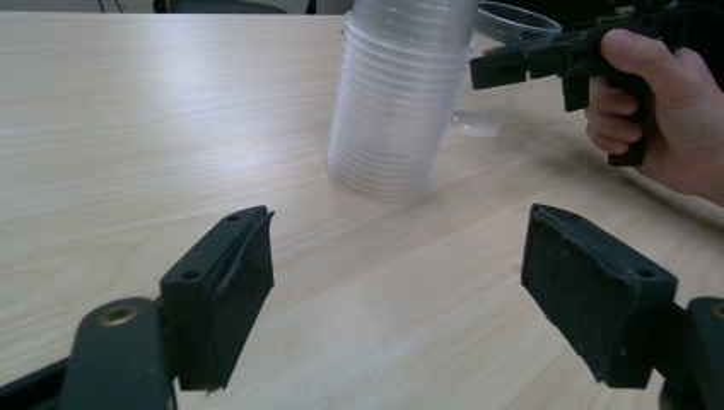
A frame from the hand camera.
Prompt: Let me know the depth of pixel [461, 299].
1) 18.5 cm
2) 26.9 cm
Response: 1) 18.5 cm

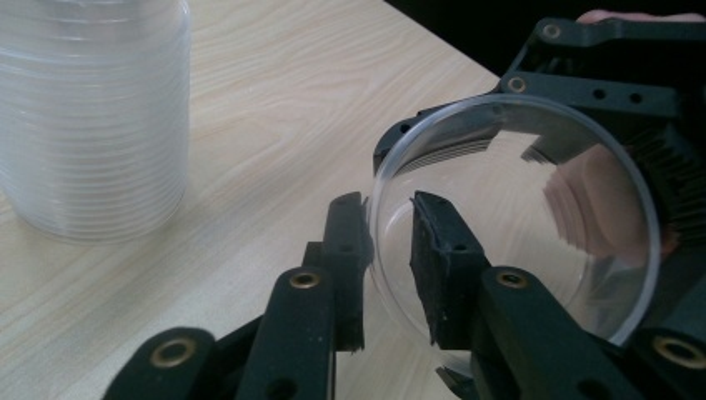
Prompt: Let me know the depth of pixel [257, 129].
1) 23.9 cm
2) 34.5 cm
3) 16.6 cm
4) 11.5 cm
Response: 1) 23.9 cm

